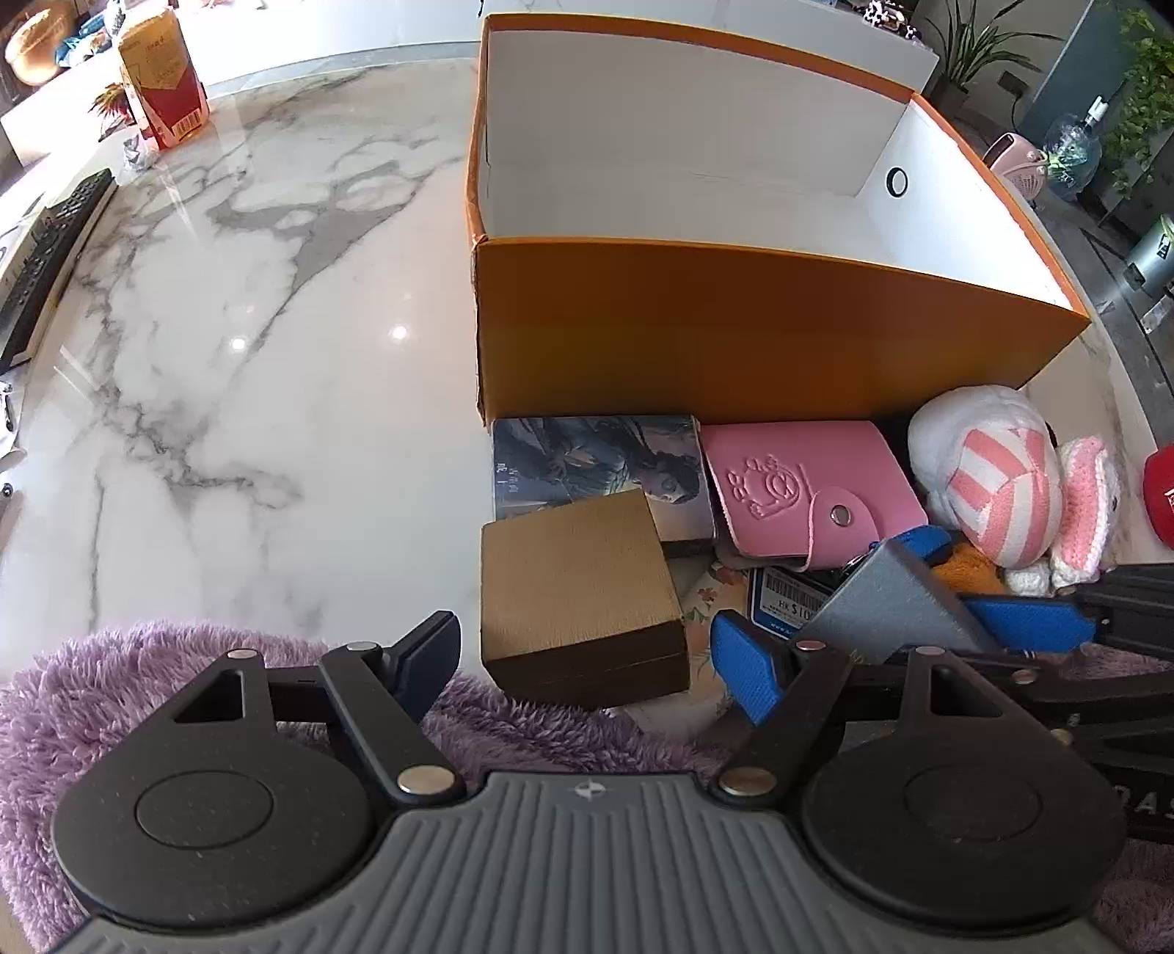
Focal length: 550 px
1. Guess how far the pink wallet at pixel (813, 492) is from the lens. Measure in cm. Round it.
about 22 centimeters
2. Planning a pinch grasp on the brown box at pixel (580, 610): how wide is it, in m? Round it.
about 0.06 meters
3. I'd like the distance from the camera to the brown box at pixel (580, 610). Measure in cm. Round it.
about 15 centimeters
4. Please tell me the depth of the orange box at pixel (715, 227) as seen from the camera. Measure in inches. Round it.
about 12 inches
